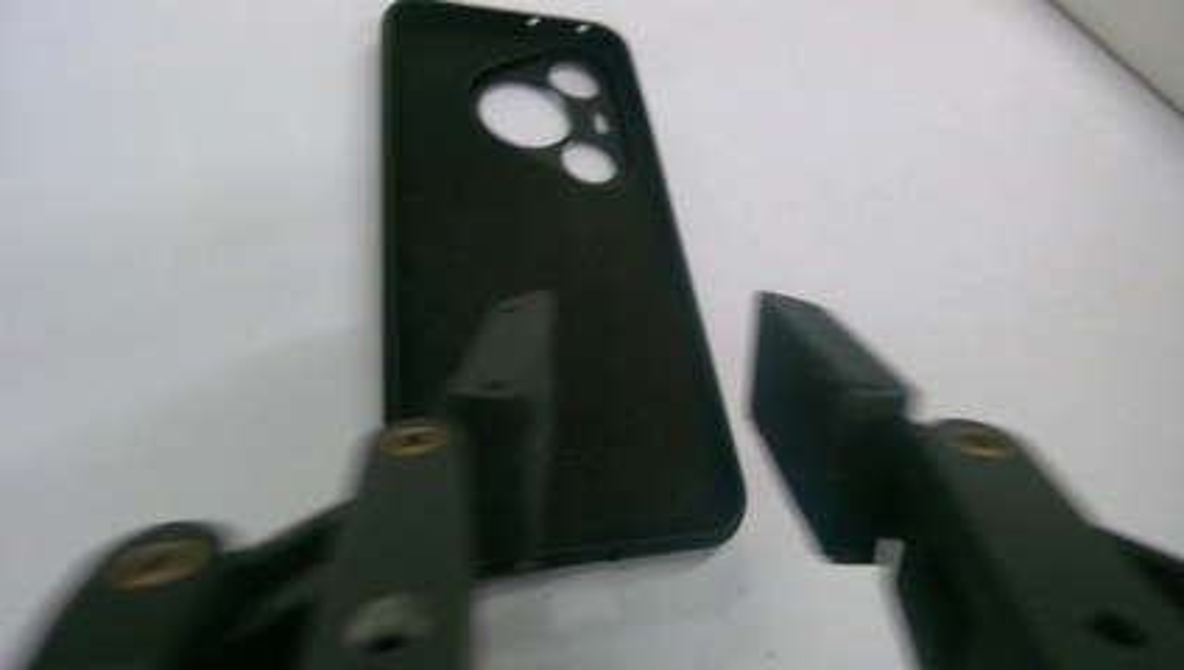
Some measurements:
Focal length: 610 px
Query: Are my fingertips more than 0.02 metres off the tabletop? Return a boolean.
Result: True
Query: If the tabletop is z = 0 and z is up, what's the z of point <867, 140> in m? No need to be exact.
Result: 0.00 metres
